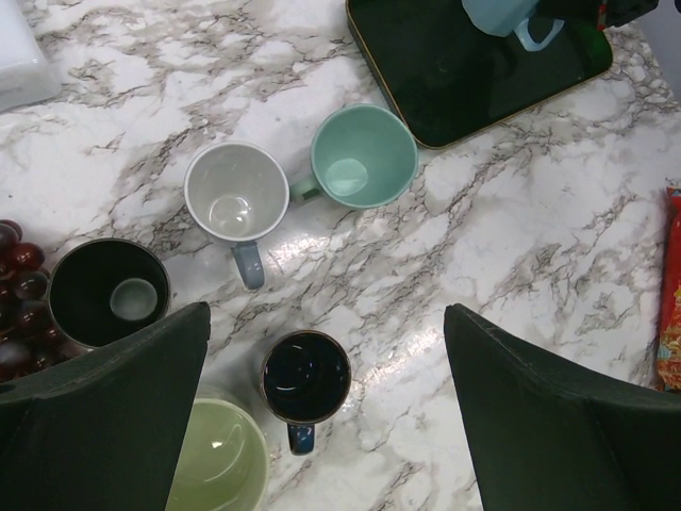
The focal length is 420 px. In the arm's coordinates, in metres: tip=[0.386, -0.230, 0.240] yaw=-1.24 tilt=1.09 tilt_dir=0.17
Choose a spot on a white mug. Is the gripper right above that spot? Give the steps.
White mug: at (235, 181)
Spot straight below the gripper: (259, 330)
Offset right in the picture ≈ -0.027 m
Offset up in the picture ≈ 0.113 m
Picture right, in the arm's axes = (cos(yaw), sin(yaw)) = (cos(-1.24), sin(-1.24)) = (0.325, -0.946)
Picture up, in the arm's axes = (-sin(yaw), cos(yaw)) = (0.946, 0.325)
Move = offset right × picture right + offset up × picture up = -0.027 × (0.325, -0.946) + 0.113 × (0.946, 0.325) = (0.098, 0.062) m
New position = tip + move = (0.386, -0.230) + (0.098, 0.062) = (0.484, -0.168) m
Distance to move = √(0.098² + 0.062²) = 0.116 m
Lined up (within 0.02 m)? 0.116 ≥ 0.02, so no
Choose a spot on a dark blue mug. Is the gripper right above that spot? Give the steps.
Dark blue mug: at (303, 382)
Spot straight below the gripper: (259, 330)
Offset right in the picture ≈ 0.034 m
Offset up in the picture ≈ -0.042 m
Picture right, in the arm's axes = (cos(yaw), sin(yaw)) = (cos(-1.24), sin(-1.24)) = (0.325, -0.946)
Picture up, in the arm's axes = (-sin(yaw), cos(yaw)) = (0.946, 0.325)
Move = offset right × picture right + offset up × picture up = 0.034 × (0.325, -0.946) + (-0.042) × (0.946, 0.325) = (-0.029, -0.046) m
New position = tip + move = (0.386, -0.230) + (-0.029, -0.046) = (0.357, -0.276) m
Distance to move = √((-0.029)² + (-0.046)²) = 0.054 m
Lined up (within 0.02 m)? 0.054 ≥ 0.02, so no
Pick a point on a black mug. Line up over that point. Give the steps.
Black mug: at (110, 286)
Spot straight below the gripper: (259, 330)
Offset right in the picture ≈ -0.113 m
Offset up in the picture ≈ 0.030 m
Picture right, in the arm's axes = (cos(yaw), sin(yaw)) = (cos(-1.24), sin(-1.24)) = (0.325, -0.946)
Picture up, in the arm's axes = (-sin(yaw), cos(yaw)) = (0.946, 0.325)
Move = offset right × picture right + offset up × picture up = -0.113 × (0.325, -0.946) + 0.030 × (0.946, 0.325) = (-0.008, 0.117) m
New position = tip + move = (0.386, -0.230) + (-0.008, 0.117) = (0.378, -0.113) m
Distance to move = √((-0.008)² + 0.117²) = 0.117 m
Lined up before moving (within 0.02 m)? 0.117 ≥ 0.02, so no
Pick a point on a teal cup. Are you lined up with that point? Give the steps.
Teal cup: at (365, 154)
Spot straight below the gripper: (259, 330)
Offset right in the picture ≈ 0.089 m
Offset up in the picture ≈ 0.161 m
Picture right, in the arm's axes = (cos(yaw), sin(yaw)) = (cos(-1.24), sin(-1.24)) = (0.325, -0.946)
Picture up, in the arm's axes = (-sin(yaw), cos(yaw)) = (0.946, 0.325)
Move = offset right × picture right + offset up × picture up = 0.089 × (0.325, -0.946) + 0.161 × (0.946, 0.325) = (0.181, -0.032) m
New position = tip + move = (0.386, -0.230) + (0.181, -0.032) = (0.567, -0.262) m
Distance to move = √(0.181² + (-0.032)²) = 0.184 m
Lined up (within 0.02 m)? 0.184 ≥ 0.02, so no
